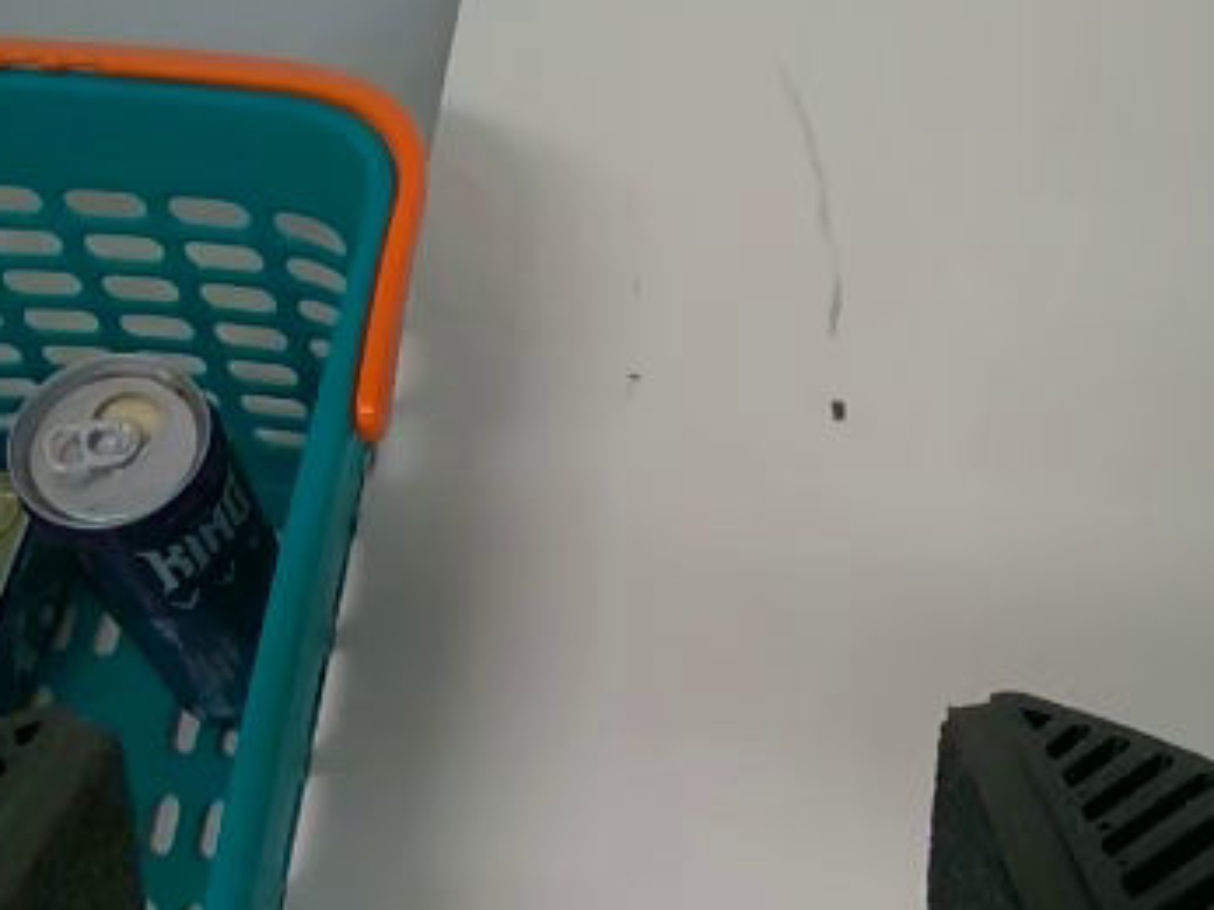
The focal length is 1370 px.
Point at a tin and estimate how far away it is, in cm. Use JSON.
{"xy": [124, 470], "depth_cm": 36.1}
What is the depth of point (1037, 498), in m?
0.37
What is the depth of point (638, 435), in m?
0.38
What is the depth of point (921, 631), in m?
0.36
